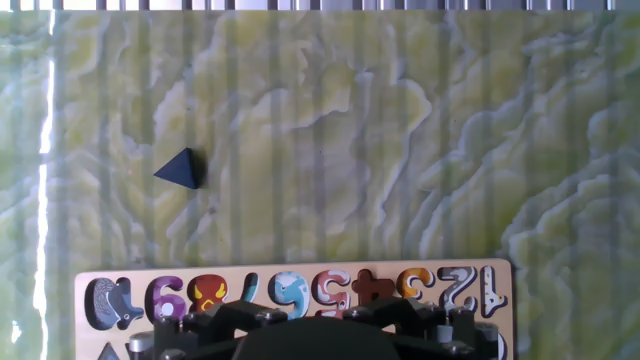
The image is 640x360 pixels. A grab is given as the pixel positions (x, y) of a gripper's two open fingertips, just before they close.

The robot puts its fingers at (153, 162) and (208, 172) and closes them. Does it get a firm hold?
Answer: No

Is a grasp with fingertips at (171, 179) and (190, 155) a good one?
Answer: No

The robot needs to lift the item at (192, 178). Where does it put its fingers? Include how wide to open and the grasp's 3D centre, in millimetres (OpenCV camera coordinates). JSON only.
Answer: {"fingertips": [[163, 189], [198, 145]], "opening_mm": 52, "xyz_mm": [-131, -8, 419]}

